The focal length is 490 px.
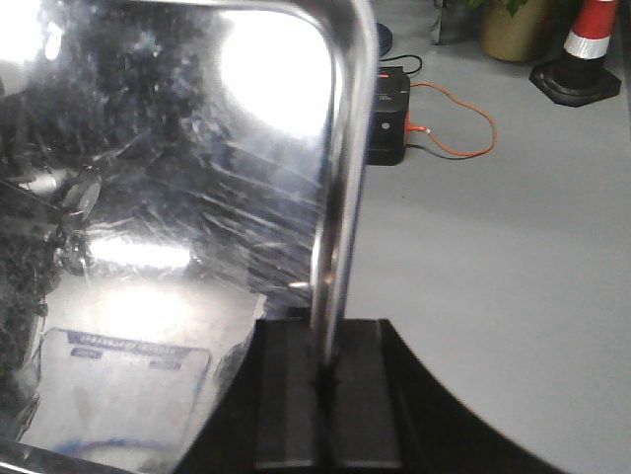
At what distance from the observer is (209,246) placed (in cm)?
17.2

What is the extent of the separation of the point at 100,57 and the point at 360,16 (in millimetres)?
91

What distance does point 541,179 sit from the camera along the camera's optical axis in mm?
1272

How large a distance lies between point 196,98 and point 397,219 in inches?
40.77

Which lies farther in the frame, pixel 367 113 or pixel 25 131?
pixel 25 131

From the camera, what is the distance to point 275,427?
88 millimetres

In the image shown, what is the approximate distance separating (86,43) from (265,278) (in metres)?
0.10

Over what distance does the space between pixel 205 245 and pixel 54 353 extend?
0.08 m

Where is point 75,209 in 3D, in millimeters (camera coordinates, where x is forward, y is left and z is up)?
(186, 90, 4)

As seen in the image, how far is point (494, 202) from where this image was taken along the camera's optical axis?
1166 millimetres

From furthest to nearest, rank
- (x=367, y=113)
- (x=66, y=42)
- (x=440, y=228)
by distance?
(x=440, y=228) → (x=66, y=42) → (x=367, y=113)

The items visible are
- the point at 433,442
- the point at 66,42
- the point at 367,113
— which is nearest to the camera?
the point at 433,442

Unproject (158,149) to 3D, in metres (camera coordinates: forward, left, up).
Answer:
(0.167, 0.053, 0.024)

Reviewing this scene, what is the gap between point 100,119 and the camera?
172mm

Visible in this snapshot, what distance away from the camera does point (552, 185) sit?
1280 mm

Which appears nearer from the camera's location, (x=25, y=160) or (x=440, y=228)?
(x=25, y=160)

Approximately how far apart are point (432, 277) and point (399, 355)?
1.01 m

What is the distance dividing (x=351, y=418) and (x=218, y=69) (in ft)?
0.37

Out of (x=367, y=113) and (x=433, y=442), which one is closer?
(x=433, y=442)

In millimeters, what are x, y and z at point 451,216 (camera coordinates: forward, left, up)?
(1119, -312, 11)

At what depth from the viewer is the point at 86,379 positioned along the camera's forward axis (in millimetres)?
191

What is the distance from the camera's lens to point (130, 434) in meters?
0.19

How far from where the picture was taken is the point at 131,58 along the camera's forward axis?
0.16 metres
